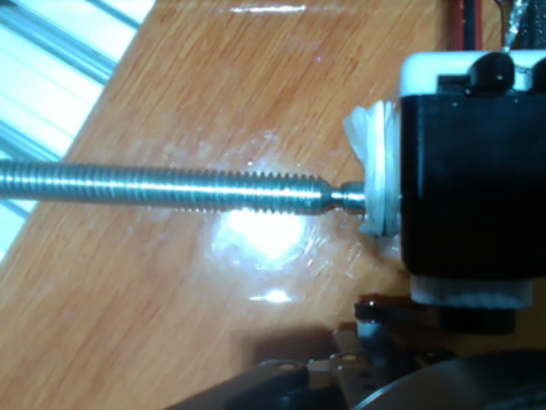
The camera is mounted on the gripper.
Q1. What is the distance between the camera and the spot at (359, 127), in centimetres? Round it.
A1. roughly 19 cm

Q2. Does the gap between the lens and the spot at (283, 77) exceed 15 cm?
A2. yep

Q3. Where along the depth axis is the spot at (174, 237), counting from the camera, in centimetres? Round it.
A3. roughly 24 cm

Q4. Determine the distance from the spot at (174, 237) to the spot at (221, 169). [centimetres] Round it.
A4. roughly 3 cm

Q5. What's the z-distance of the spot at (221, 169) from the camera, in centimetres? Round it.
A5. roughly 24 cm

